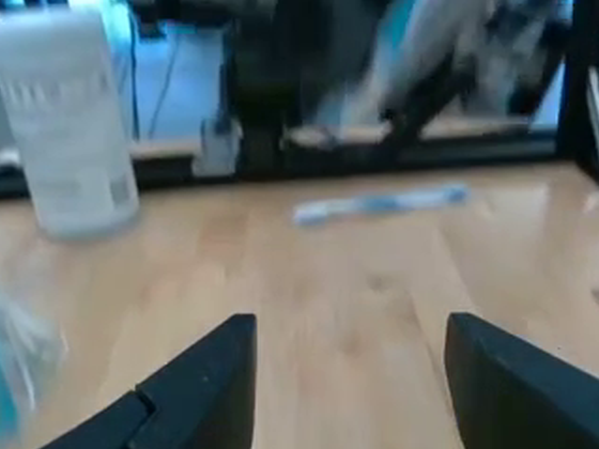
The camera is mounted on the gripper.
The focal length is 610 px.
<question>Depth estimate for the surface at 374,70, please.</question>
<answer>20.8 centimeters</answer>
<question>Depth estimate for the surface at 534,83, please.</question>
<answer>27.9 centimeters</answer>
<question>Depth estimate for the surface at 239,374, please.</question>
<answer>8.5 centimeters</answer>
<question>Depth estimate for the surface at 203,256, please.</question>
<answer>56.9 centimeters</answer>
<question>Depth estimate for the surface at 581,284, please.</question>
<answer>49.1 centimeters</answer>
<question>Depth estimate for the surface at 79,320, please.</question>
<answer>49.4 centimeters</answer>
